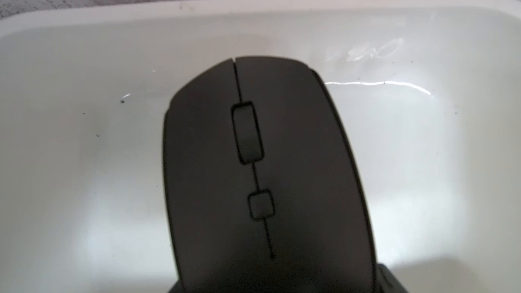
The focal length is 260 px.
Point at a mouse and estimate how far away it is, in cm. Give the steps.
Pixel: (272, 235)
Edge pixels: (169, 222), (363, 194)
Apparent size = √((363 − 169)² + (222 − 194)²) = 196 px
Physical size ≈ 4.9 cm
Distance from the camera = focal length × physical size ÷ apparent size = 260 × 4.9 ÷ 196 = 6.5 cm
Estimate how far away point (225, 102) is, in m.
0.070
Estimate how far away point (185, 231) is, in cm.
6.2
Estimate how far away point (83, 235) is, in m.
0.147
